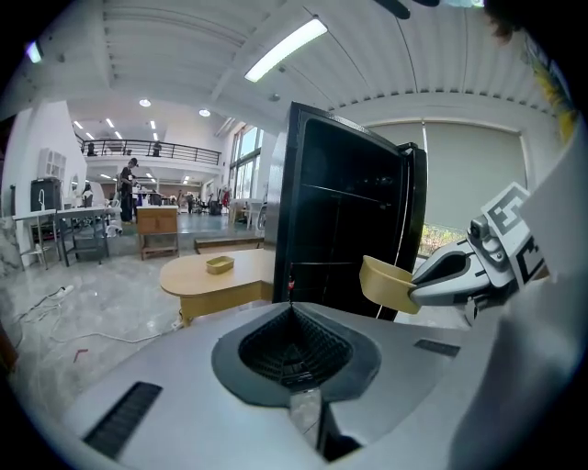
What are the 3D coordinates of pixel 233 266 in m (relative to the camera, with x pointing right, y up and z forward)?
(-0.351, -0.183, 0.777)

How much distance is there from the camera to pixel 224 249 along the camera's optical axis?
7.241 ft

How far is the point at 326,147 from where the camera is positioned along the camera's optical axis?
0.318 metres

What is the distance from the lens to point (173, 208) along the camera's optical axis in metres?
1.562

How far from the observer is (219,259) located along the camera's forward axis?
773 millimetres

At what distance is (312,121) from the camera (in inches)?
9.60

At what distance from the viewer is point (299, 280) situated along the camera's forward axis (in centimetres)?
57.2

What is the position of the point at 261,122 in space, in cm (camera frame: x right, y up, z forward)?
(-67.0, 241.0, 242.2)

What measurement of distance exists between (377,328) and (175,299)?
145.6 cm

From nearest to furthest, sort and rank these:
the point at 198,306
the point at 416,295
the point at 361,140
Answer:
1. the point at 416,295
2. the point at 361,140
3. the point at 198,306

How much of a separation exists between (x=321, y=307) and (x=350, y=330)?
32 mm

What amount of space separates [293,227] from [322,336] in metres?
0.212

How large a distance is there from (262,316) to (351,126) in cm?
39.0

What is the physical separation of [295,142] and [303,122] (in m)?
0.052

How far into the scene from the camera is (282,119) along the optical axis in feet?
8.286

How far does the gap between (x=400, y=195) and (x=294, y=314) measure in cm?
43.1

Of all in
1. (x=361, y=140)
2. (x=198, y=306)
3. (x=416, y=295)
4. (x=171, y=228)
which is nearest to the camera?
(x=416, y=295)

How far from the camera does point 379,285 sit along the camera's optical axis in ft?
0.556

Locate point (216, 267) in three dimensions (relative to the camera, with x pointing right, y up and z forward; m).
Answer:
(-0.398, -0.165, 0.660)

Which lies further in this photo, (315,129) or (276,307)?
(315,129)

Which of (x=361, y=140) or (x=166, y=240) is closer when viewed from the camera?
(x=361, y=140)

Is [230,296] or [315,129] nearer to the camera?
[315,129]

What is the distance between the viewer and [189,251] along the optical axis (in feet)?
6.411
